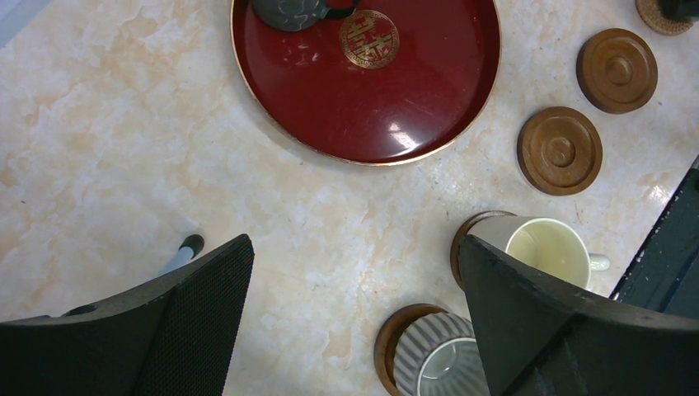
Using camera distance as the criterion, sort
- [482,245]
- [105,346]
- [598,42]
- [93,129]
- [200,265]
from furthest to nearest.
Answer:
[598,42], [93,129], [482,245], [200,265], [105,346]

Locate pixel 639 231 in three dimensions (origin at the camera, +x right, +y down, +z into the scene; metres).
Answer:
(0.365, 0.043, 0.452)

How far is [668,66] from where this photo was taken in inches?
18.68

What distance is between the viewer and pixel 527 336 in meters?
0.091

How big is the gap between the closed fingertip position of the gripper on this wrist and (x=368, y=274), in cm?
25.6

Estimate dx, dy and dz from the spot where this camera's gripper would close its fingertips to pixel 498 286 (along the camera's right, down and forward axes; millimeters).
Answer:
(44, 8, -40)

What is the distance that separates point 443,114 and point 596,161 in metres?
0.202

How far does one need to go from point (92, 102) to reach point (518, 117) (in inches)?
18.80

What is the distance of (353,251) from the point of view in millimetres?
396

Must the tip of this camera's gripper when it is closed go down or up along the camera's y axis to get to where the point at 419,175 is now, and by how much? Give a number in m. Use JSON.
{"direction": "up", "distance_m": 0.046}

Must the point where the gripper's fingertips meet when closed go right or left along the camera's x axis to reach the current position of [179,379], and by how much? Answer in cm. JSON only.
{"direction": "left", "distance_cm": 4.3}

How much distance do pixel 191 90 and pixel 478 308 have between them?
37.0 cm

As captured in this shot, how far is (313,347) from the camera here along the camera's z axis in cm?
38.3

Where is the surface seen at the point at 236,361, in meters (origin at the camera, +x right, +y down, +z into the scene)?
(-0.125, 0.171, 0.370)

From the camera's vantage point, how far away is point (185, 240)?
1.160 ft

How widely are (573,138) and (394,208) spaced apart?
243 millimetres

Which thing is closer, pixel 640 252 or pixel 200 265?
pixel 200 265

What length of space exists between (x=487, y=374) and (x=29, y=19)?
508 millimetres

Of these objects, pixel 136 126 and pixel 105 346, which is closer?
pixel 105 346

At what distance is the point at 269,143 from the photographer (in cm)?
38.9

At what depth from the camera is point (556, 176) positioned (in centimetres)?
43.1

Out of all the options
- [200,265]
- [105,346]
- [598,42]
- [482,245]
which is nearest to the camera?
[105,346]

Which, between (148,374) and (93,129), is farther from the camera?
(93,129)

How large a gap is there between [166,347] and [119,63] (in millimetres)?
397

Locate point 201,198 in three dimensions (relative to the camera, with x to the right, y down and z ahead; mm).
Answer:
(-162, 0, 375)

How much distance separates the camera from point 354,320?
0.391 meters

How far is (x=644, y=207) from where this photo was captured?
17.94 inches
